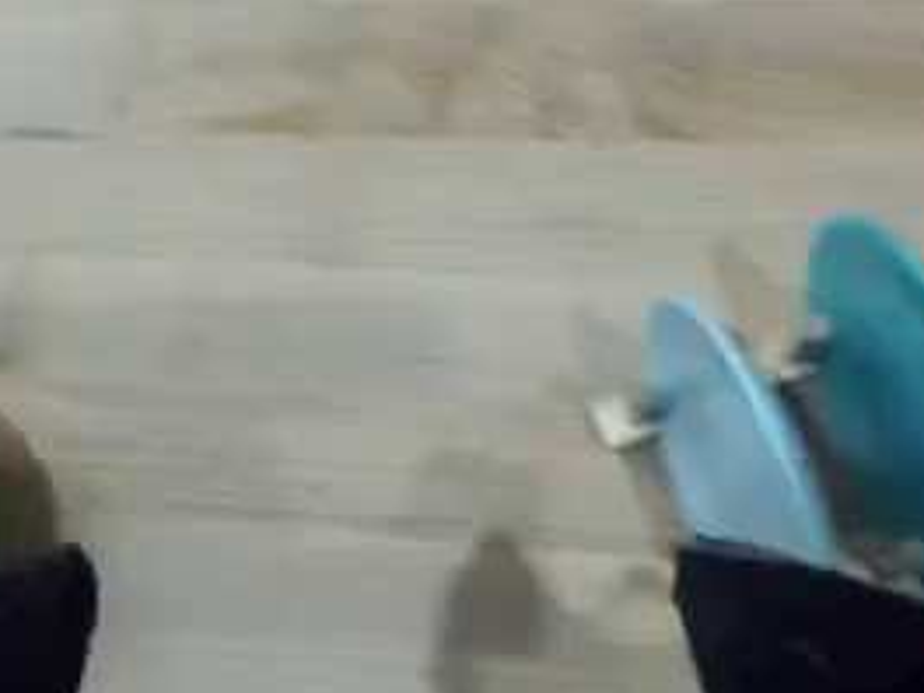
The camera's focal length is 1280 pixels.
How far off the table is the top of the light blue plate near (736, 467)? 12.2 centimeters
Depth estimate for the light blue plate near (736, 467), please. 35.2 centimeters
